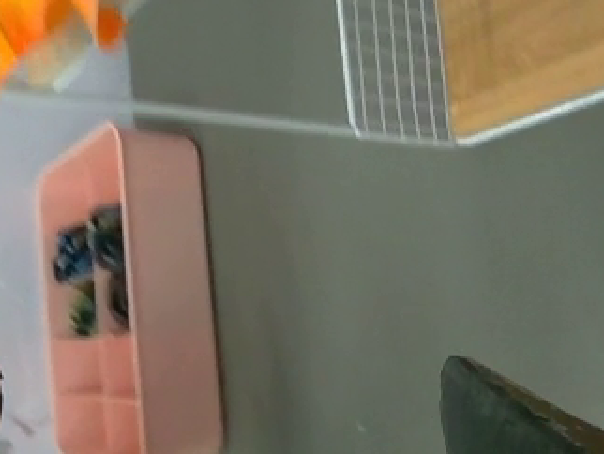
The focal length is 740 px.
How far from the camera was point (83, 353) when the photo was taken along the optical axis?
2.438 ft

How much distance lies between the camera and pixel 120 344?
2.093ft

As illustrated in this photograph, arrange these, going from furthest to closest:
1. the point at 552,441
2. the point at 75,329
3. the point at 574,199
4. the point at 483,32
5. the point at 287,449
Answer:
the point at 75,329
the point at 287,449
the point at 483,32
the point at 574,199
the point at 552,441

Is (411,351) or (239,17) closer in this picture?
(411,351)

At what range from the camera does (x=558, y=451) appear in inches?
3.89

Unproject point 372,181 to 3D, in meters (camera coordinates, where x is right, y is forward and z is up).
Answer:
(0.045, 0.486, 0.029)

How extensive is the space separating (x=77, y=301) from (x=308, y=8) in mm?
384

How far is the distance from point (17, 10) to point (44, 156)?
2.069 feet

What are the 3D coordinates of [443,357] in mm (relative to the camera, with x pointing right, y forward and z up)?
(82, 436, -77)

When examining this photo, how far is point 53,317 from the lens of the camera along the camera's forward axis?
765mm

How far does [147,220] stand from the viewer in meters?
0.603

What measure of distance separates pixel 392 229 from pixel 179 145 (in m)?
0.249

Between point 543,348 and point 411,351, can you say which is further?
point 411,351

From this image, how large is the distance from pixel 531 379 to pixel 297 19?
1.009 feet

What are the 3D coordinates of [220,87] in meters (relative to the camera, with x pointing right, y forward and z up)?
(-0.071, 0.639, 0.120)

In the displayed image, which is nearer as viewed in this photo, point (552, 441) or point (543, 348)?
point (552, 441)

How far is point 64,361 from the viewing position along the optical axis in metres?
0.750

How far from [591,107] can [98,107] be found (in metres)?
0.617

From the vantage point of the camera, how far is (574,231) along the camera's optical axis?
37.0cm

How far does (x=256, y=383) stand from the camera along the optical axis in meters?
0.593

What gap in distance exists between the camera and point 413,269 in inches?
17.96

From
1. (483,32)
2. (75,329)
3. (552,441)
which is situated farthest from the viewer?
(75,329)

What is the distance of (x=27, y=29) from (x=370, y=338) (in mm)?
335
